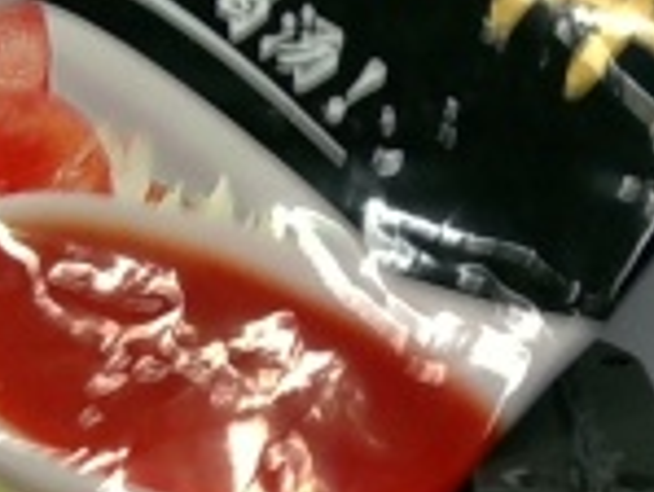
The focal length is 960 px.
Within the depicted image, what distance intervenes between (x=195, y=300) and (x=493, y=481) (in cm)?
2.9

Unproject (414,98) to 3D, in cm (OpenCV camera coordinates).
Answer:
(0.8, -1.3, 8.4)

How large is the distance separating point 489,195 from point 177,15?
0.032 meters

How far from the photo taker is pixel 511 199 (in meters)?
0.081

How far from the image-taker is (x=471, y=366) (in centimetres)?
7.7

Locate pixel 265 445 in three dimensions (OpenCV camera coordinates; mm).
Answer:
(-5, 16, 78)

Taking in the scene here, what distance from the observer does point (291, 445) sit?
7.7 cm

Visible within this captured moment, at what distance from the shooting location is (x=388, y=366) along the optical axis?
0.078 m

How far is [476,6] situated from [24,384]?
1.96 inches

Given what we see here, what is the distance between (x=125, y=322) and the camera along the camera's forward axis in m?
0.082

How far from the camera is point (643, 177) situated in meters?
0.080

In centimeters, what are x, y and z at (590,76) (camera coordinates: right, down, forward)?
(2.3, -1.5, 8.2)

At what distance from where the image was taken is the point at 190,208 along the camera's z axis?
84 mm

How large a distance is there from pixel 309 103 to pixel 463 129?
1.4 centimetres

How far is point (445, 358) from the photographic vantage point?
0.078 metres

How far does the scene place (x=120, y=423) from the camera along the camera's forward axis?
80mm

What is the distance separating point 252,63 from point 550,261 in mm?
31
